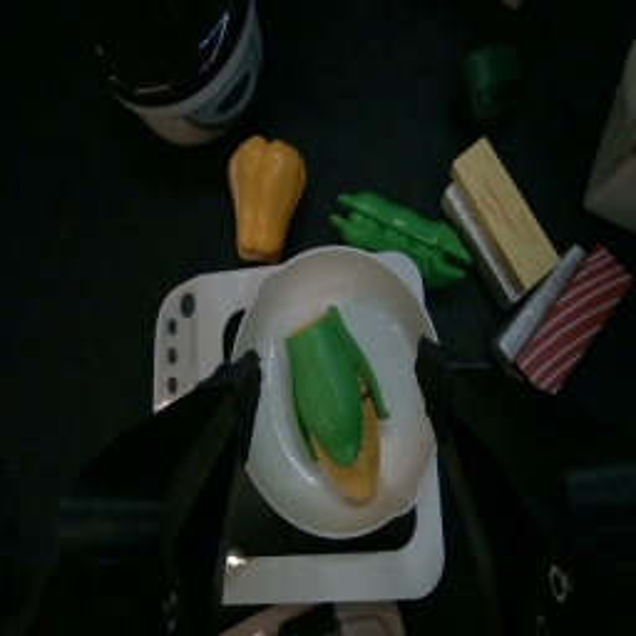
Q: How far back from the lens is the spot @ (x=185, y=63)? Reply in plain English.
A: 25.4 centimetres from the camera.
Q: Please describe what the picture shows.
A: The picture shows a robot gripper above a white pan containing a toy corn cob with green husks, set on a toy stove on a dark surface with other toy food items and a bottle nearby.
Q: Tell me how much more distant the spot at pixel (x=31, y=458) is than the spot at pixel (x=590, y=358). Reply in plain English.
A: Just about 4.3 centimetres.
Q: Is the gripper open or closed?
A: The gripper is open.
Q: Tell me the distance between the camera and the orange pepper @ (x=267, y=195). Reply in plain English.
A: Looks like 27.9 centimetres.
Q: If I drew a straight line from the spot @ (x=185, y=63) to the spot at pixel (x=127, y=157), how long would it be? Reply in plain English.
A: Best guess: 12.2 centimetres.
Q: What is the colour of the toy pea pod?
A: Green.
